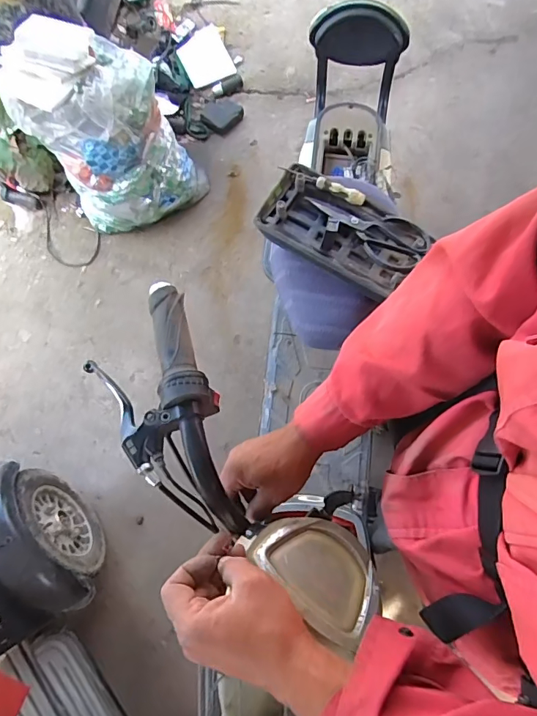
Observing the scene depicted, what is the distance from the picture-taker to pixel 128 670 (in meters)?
1.200

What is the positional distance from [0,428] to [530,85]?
5.928 ft

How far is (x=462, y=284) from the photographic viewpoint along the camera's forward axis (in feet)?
1.186

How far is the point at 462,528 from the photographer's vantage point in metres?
0.357

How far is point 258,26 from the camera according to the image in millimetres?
1295

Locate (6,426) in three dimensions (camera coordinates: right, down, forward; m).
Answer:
(-0.735, 0.195, 1.309)

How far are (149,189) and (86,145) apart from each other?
0.189 m

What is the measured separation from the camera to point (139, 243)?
4.474 ft

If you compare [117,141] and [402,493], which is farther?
[117,141]

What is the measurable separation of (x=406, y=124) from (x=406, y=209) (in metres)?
0.257

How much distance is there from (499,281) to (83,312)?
1.289 meters

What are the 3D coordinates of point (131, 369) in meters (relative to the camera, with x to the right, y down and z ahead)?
(-0.393, 0.036, 1.328)

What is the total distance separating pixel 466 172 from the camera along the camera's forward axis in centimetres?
131.0

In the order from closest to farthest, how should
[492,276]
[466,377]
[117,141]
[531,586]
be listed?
[531,586]
[492,276]
[466,377]
[117,141]

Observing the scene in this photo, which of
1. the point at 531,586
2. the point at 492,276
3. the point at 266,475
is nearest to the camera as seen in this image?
the point at 531,586

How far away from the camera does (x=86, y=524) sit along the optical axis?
119.4cm

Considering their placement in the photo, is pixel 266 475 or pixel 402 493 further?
pixel 266 475

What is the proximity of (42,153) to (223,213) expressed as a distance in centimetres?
51.5

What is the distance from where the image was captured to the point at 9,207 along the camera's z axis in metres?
1.404

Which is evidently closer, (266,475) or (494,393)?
(494,393)

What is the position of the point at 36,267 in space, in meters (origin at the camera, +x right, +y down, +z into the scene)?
(-0.682, -0.266, 1.383)

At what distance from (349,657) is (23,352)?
129.8 cm

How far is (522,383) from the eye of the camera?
9.44 inches
